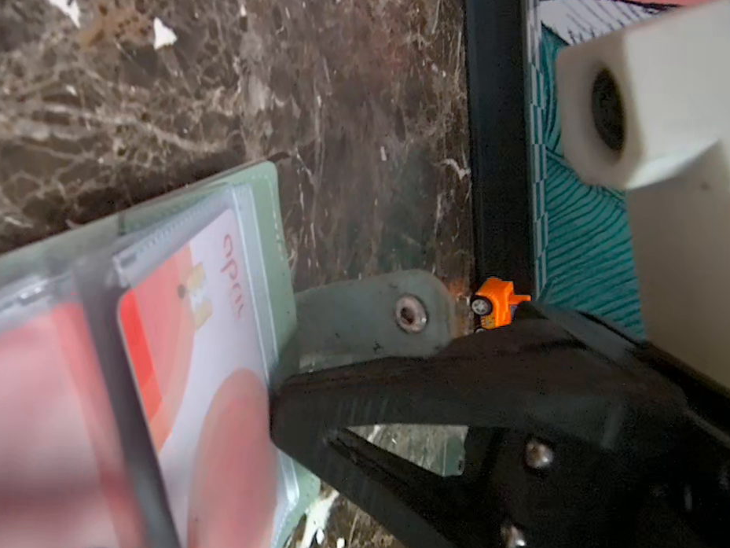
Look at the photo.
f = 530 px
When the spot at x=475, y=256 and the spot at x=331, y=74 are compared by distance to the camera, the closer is the spot at x=331, y=74.
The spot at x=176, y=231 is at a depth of 0.104 m.
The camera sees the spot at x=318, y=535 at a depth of 0.186 m.
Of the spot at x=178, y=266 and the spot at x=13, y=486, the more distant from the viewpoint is the spot at x=178, y=266.
